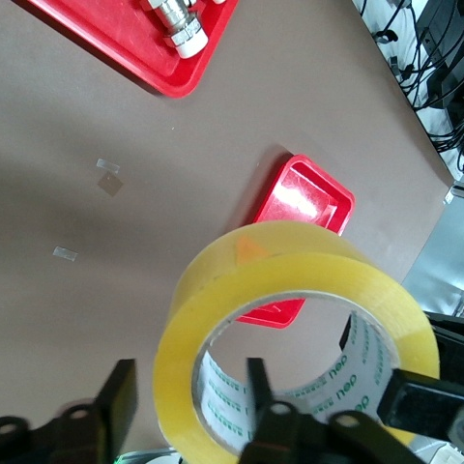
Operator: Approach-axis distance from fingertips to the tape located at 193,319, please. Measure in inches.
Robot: 0.3 in
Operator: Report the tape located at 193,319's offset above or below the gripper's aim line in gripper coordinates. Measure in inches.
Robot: 0.9 in up
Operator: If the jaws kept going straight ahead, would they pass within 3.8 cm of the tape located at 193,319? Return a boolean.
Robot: true
